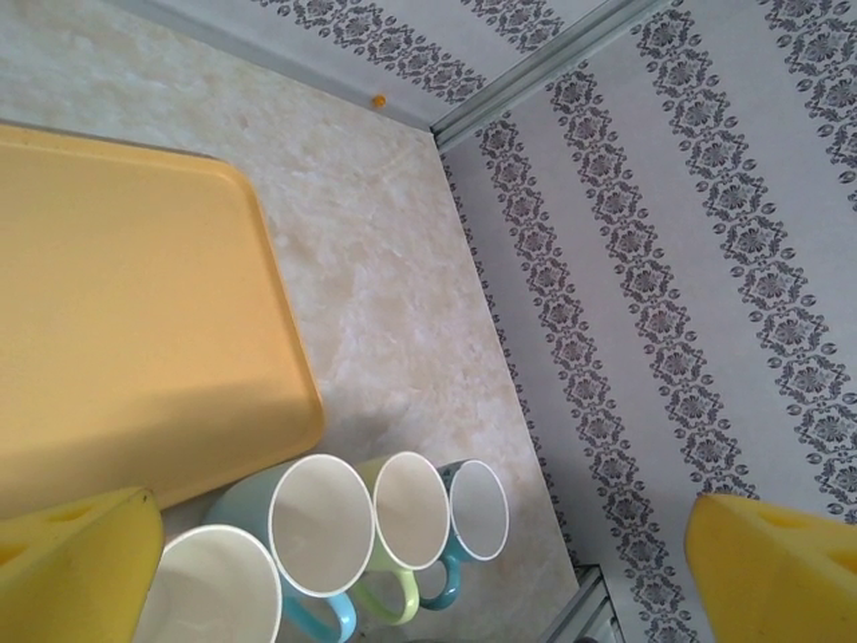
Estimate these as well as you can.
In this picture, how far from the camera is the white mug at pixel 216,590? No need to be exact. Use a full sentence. The distance from the camera to the white mug at pixel 216,590 is 31 cm.
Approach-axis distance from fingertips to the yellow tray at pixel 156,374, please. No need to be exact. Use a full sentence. The gripper's remaining advance to be level with the yellow tray is 25 cm.
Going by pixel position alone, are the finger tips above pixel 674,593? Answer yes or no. Yes.
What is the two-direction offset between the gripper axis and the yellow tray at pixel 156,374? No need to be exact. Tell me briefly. Go 19 cm left and 12 cm down.
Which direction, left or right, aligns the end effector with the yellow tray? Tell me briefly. The yellow tray is positioned to the gripper's left.
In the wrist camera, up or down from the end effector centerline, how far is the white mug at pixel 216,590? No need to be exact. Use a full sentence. In the wrist camera image, the vertical offset of the white mug at pixel 216,590 from the gripper's pointing line is 20 cm down.
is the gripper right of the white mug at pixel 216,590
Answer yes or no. yes
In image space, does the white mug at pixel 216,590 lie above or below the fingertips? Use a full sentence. In the image, the white mug at pixel 216,590 is below the fingertips.
